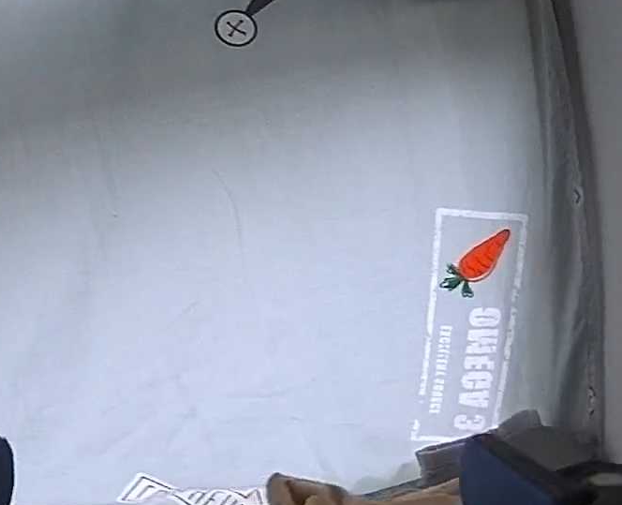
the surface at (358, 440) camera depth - 596 millimetres
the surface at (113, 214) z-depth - 499 millimetres
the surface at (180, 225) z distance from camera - 510 millimetres
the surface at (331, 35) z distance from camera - 495 millimetres
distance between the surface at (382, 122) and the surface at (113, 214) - 212 millimetres
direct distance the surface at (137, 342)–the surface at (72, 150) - 158 millimetres
